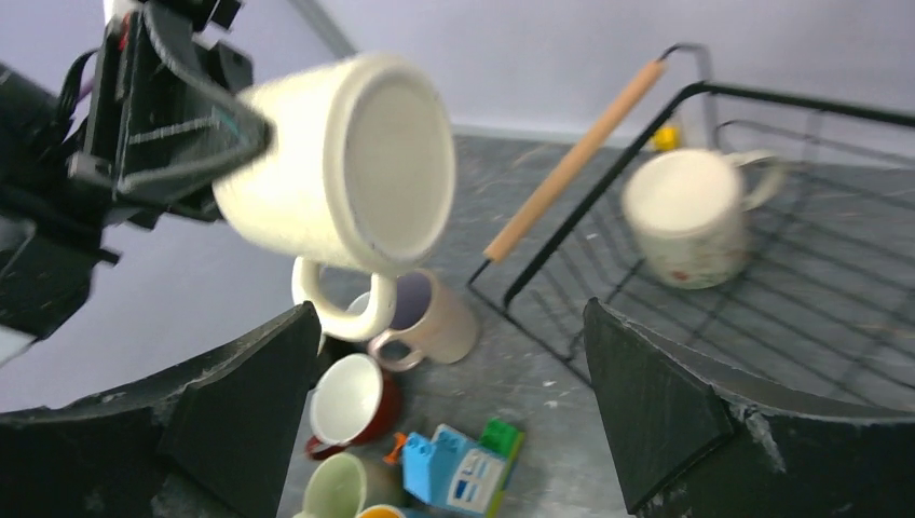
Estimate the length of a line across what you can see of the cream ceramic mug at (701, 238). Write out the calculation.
Real span ≈ 14.1 cm
Edges: (700, 288), (705, 150)
Span in the image = √((705 − 700)² + (288 − 150)²) = 138 px
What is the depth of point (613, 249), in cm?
58.8
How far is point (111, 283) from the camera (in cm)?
70.3
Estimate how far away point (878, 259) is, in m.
0.441
